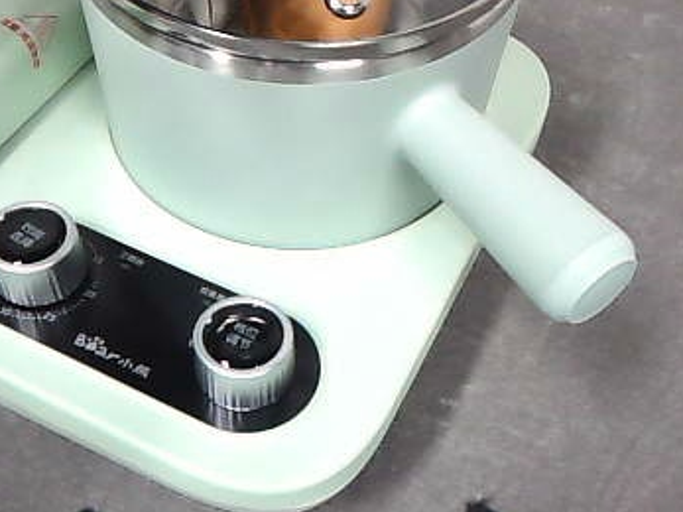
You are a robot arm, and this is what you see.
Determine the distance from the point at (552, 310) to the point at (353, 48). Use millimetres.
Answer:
96
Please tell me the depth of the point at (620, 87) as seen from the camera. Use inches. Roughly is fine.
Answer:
19
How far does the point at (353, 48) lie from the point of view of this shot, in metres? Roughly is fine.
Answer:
0.27
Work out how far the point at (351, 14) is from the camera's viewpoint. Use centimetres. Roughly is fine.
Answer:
30
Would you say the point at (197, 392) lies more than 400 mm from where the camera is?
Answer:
no
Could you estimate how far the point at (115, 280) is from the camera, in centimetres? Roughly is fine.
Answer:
32
